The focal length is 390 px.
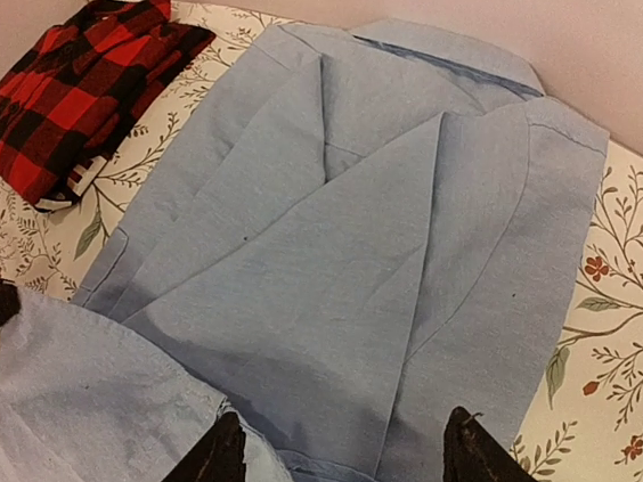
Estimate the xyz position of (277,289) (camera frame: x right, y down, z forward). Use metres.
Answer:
(-0.022, 0.025, 0.194)

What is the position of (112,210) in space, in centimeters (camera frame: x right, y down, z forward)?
(-15.2, -2.1, 25.5)

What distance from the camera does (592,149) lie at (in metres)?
0.189

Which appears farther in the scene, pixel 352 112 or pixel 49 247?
pixel 49 247

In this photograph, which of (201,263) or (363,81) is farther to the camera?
(363,81)

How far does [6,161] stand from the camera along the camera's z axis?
25.6 centimetres

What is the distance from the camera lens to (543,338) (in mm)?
165

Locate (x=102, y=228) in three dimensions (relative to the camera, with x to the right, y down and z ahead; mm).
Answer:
(-158, -8, 250)

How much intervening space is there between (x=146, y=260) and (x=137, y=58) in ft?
0.610

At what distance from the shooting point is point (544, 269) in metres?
0.176

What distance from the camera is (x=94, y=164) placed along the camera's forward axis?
0.879 feet

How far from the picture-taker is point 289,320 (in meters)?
0.187

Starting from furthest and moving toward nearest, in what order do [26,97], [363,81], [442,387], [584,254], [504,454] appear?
[26,97]
[363,81]
[584,254]
[442,387]
[504,454]

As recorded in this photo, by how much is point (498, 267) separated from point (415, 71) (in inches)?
5.45

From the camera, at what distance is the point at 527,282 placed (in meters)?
0.175

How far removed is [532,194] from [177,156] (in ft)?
0.726

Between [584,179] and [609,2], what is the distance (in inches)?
4.32

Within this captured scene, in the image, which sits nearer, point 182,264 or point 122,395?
point 122,395

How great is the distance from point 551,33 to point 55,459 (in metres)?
0.385

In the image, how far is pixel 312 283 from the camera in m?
0.191

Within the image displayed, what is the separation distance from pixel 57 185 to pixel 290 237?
19.5 centimetres

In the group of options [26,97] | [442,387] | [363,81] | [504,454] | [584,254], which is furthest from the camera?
[26,97]

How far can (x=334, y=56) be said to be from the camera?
0.825ft
